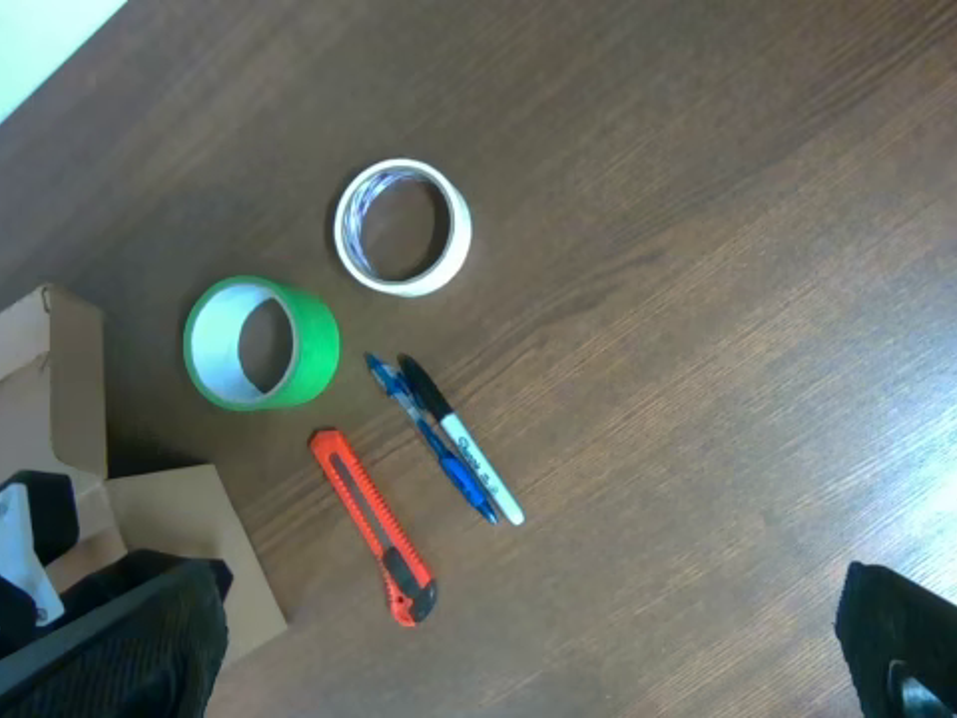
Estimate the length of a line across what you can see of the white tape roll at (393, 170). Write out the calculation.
Real size ≈ 9.6 cm
Edge pixels: (353, 180), (450, 278)
Size in pixels = √((450 − 353)² + (278 − 180)²) = 138 px
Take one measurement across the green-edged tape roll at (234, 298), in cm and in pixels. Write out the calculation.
Real size ≈ 10.1 cm
Edge pixels: (184, 343), (339, 343)
Size in pixels = 339 − 184 = 155 px
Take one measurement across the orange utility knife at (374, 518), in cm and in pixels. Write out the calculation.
Real size ≈ 14.6 cm
Edge pixels: (330, 429), (424, 619)
Size in pixels = √((424 − 330)² + (619 − 429)²) = 212 px
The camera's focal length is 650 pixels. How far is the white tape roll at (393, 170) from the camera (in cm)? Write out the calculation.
Depth = focal length × real size / size in pixels = 650 × 9.6 / 138 = 45.2 cm
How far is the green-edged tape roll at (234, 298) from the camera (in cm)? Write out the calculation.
Depth = focal length × real size / size in pixels = 650 × 10.1 / 155 = 42.4 cm
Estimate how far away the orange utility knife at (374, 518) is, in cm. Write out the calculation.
Depth = focal length × real size / size in pixels = 650 × 14.6 / 212 = 44.8 cm
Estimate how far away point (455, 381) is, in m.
0.45
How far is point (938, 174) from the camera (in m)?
0.40
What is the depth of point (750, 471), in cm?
41.4
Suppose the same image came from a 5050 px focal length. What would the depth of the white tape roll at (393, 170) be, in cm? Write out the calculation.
Depth = focal length × real size / size in pixels = 5050 × 9.6 / 138 = 351.3 cm
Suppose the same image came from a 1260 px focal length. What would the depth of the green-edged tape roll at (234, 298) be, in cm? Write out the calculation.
Depth = focal length × real size / size in pixels = 1260 × 10.1 / 155 = 82.1 cm
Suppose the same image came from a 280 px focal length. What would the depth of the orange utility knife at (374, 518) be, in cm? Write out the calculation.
Depth = focal length × real size / size in pixels = 280 × 14.6 / 212 = 19.3 cm
